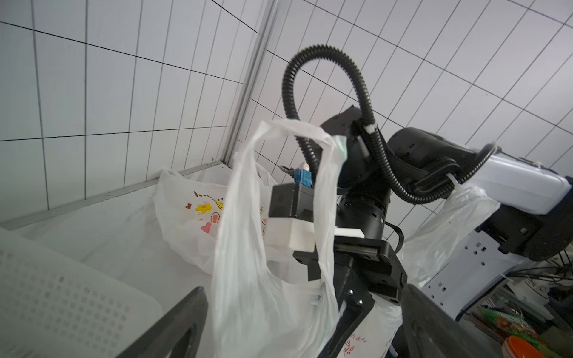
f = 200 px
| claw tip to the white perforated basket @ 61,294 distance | 334 millimeters |
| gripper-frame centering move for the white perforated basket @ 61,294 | 287 millimeters left; 140 millimeters down |
